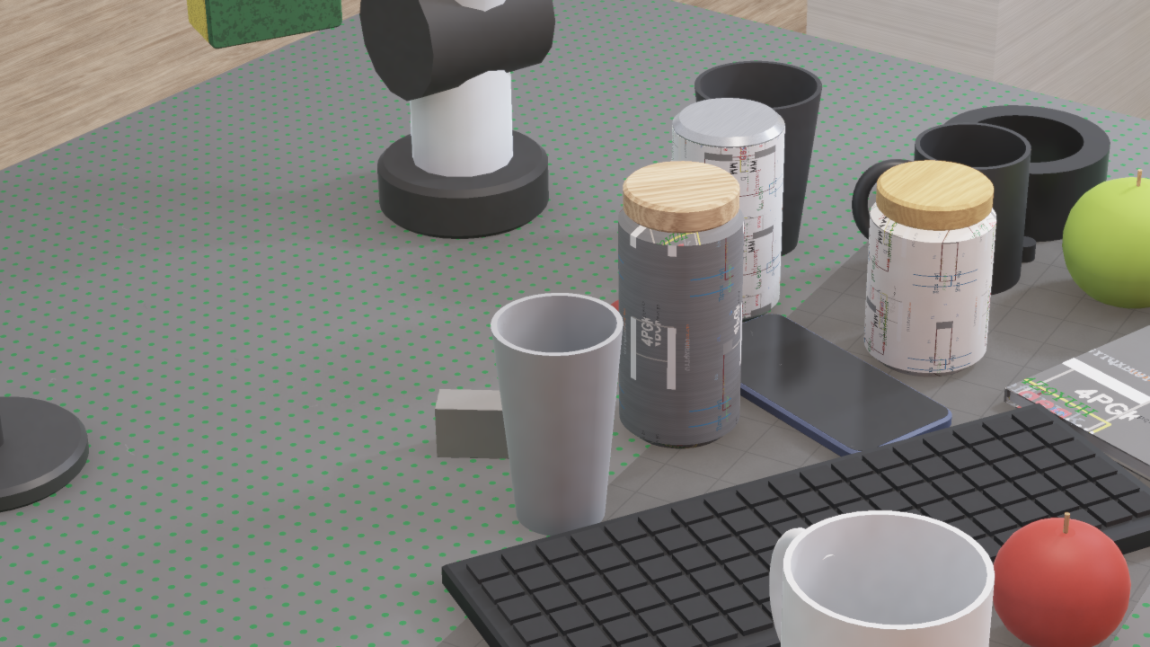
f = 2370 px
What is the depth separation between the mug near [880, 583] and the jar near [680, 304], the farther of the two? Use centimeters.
19
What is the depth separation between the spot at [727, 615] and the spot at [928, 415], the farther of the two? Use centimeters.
18
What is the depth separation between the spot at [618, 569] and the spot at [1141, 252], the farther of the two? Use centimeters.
22
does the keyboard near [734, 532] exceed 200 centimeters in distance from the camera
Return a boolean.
False
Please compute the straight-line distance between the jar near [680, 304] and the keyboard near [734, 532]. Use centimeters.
13
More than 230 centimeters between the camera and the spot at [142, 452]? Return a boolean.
False
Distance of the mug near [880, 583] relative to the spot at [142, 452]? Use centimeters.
45
